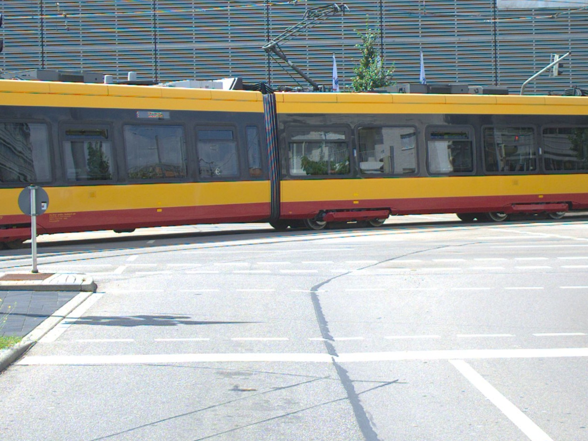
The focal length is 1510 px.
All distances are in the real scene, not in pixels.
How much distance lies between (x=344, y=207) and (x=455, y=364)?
24.6m

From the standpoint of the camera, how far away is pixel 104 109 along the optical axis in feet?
102

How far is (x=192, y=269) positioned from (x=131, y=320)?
7595mm

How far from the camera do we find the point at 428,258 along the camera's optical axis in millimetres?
24754

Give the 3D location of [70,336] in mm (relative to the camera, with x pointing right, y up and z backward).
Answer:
(-2060, -1067, -13926)

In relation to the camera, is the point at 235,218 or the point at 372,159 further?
the point at 372,159

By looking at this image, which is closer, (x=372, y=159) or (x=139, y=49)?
(x=372, y=159)

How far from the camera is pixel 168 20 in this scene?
234 ft

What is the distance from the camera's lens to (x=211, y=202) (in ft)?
110

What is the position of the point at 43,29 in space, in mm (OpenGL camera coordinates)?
(-11914, 9006, -71502)

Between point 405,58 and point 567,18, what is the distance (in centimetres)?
789

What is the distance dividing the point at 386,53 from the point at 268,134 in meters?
28.4

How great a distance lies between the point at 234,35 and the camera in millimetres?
71294

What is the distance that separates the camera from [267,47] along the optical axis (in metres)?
71.3

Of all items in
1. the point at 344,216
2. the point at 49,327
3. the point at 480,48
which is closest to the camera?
the point at 49,327

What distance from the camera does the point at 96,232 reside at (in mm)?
30815

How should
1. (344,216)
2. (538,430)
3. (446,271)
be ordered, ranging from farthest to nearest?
(344,216)
(446,271)
(538,430)

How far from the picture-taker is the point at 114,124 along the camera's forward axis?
31382mm

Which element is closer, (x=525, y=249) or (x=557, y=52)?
(x=525, y=249)

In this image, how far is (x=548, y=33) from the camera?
2798 inches

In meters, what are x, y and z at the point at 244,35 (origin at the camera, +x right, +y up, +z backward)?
(-2.37, 8.69, -71.30)

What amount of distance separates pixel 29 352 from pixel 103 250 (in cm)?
1632

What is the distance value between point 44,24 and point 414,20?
17.5m
